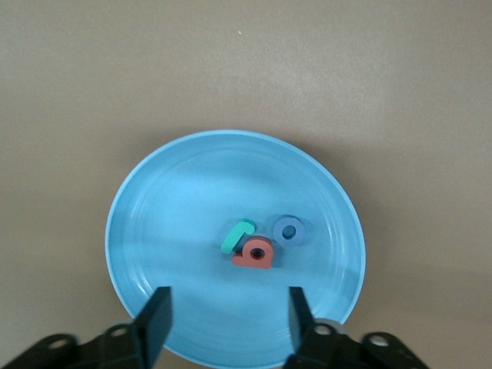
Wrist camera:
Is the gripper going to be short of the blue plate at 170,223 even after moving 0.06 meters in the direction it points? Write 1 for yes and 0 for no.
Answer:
1
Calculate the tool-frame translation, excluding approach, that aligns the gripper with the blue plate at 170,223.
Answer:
5.4 centimeters to the left, then 2.6 centimeters up
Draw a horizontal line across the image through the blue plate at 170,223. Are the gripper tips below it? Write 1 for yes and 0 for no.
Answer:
1
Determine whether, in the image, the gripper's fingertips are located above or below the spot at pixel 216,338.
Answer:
above
